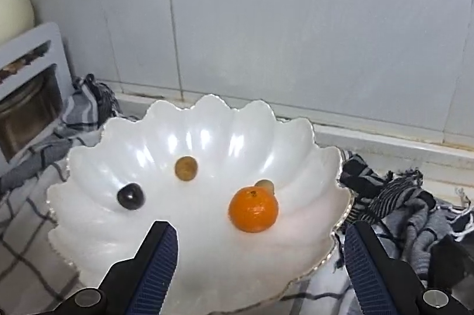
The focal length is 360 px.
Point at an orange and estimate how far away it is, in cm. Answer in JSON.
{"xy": [253, 207], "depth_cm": 33.0}
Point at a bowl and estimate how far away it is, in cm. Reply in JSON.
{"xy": [231, 270], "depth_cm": 30.8}
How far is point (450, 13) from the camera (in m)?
0.316
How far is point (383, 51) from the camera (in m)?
0.364
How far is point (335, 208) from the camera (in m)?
0.308
